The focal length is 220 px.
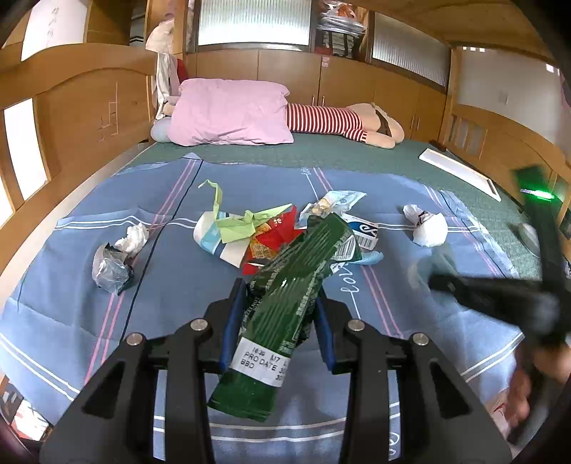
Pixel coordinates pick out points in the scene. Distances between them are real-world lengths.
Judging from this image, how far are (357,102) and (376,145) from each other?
516mm

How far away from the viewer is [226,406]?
0.066 meters

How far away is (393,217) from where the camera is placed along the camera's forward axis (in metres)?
0.417

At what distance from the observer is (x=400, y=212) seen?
44.1cm

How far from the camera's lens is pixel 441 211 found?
462 mm

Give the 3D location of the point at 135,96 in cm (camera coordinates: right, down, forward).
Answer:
(-58.0, -54.5, 63.7)

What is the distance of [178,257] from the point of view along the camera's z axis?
298 millimetres

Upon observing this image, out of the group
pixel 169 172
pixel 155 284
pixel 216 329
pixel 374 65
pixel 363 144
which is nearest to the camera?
pixel 216 329

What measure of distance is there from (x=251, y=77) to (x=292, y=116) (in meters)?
0.489

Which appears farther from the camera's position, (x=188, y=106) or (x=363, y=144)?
(x=363, y=144)

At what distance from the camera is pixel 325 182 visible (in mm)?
526

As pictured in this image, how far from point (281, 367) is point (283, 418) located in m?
0.131

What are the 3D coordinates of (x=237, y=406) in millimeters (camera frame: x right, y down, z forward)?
(-16, 71, 66)

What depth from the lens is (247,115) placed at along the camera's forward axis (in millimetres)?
766

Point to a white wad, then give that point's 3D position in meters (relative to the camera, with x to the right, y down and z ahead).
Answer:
(428, 228), at (0.266, -0.002, 0.318)

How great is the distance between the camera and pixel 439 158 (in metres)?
0.952

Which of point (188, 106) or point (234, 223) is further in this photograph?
point (188, 106)

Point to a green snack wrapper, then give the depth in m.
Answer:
(285,306), 0.090 m

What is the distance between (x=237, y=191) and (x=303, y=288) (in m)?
0.395

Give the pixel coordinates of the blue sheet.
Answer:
[71,303]
